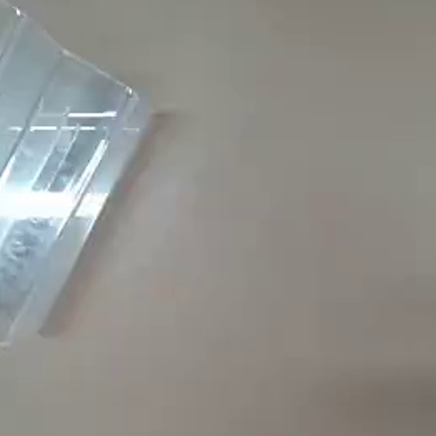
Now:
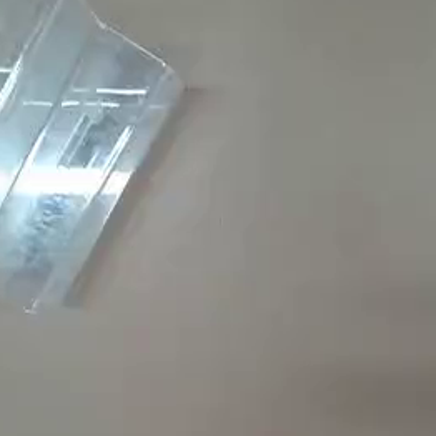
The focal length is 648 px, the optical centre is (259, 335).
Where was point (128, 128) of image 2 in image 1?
[100, 150]
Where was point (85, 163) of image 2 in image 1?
[58, 188]
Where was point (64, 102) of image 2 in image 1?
[32, 127]
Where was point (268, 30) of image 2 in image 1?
[237, 48]
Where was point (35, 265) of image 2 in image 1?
[10, 292]
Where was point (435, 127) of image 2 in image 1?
[409, 140]
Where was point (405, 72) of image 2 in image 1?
[376, 86]
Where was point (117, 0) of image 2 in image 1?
[83, 23]
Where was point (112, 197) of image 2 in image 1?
[87, 220]
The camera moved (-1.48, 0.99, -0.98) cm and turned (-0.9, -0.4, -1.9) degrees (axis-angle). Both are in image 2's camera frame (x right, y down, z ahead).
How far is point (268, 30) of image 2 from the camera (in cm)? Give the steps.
In image 1: (237, 48)
Lens distortion: small
With the camera's turn undone = (237, 48) rotated by (0.9, 0.4, 1.9) degrees = (251, 35)
Parallax in x = 251 - 268 = -17 px
Pixels from centre = 251 - 259 = -8 px
Depth = (focal length · move right - pixels from centre · move ahead) / parallax = (648 · (-1.48) - (-8) · (-0.98)) / (-17) = (-959.04 - 7.84) / (-17) = -966.88 / (-17) = 56.9 cm
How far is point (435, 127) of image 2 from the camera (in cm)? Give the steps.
In image 1: (409, 140)
Lens distortion: small
With the camera's turn undone = (409, 140) rotated by (0.9, 0.4, 1.9) degrees = (421, 134)
Parallax in x = 421 - 435 = -14 px
Pixels from centre = 421 - 259 = 162 px
Depth = (focal length · move right - pixels from centre · move ahead) / parallax = (648 · (-1.48) - 162 · (-0.98)) / (-14) = (-959.04 - (-158.76)) / (-14) = -800.28 / (-14) = 57.2 cm
